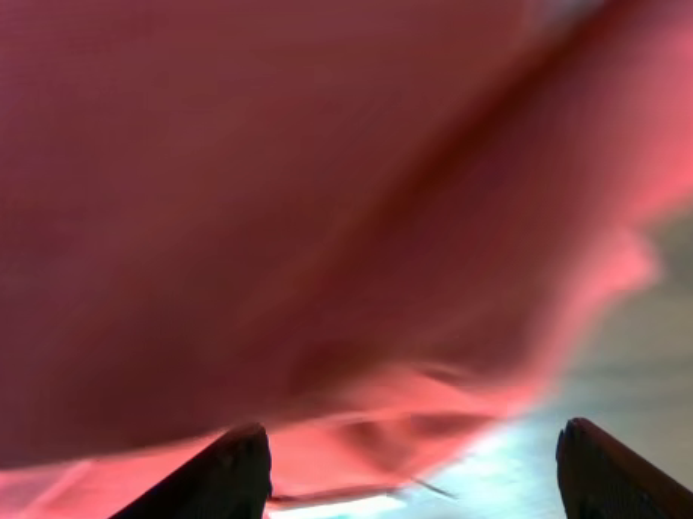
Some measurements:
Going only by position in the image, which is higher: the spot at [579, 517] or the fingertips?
In the image, the fingertips appear higher than the spot at [579, 517].

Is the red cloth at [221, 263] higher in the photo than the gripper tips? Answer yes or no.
Yes.

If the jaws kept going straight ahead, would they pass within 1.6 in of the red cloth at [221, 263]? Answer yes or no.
No.

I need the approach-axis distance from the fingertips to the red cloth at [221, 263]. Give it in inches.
For the fingertips to be even with the red cloth at [221, 263], the arm must advance 2.2 in.

